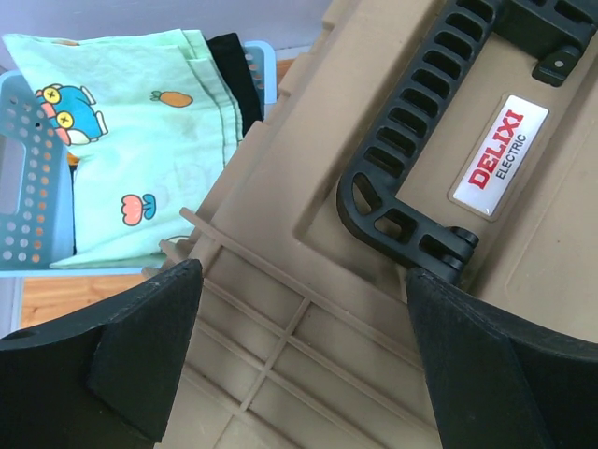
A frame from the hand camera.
Is the white label narrow enough for the robot's fingers, which open to 0.9 cm? Return JSON.
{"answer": false}
With the wrist camera held in place, toward which side should the black latch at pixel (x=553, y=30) be moved to centre it horizontally in the image? Return JSON.
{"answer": "left"}
With the gripper camera fixed, should the white label be shifted right or left to centre it horizontally? Return JSON.
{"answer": "left"}
